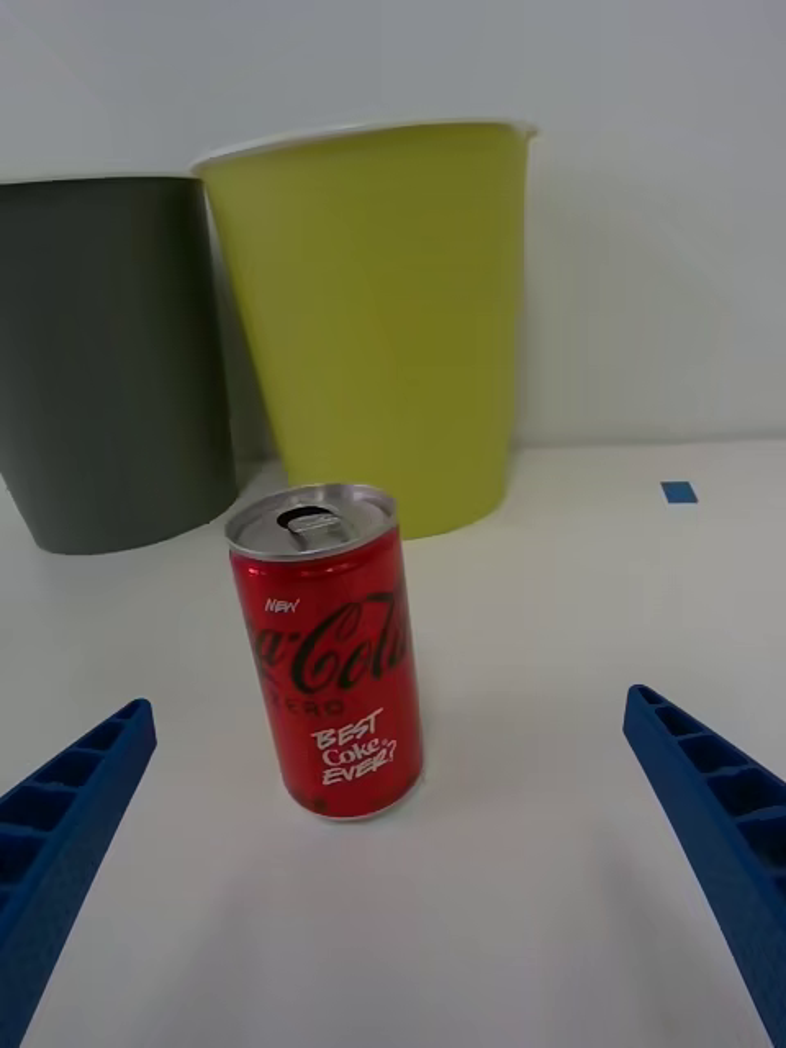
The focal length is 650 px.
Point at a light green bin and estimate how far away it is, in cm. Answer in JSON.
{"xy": [383, 310], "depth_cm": 34.3}
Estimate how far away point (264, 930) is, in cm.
18.2
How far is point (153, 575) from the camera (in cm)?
40.5
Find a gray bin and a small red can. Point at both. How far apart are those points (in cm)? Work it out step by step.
Gray bin: at (108, 361), depth ≈ 39.0 cm
Small red can: at (328, 647), depth ≈ 18.2 cm
Gap in the image plane ≈ 20.4 cm
Depth gap = 39.0 - 18.2 = 20.8 cm
Distance = √(gap in the image plane² + depth gap²) = √(20.4² + 20.8²) = 29.1 cm
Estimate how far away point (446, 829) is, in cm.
20.7
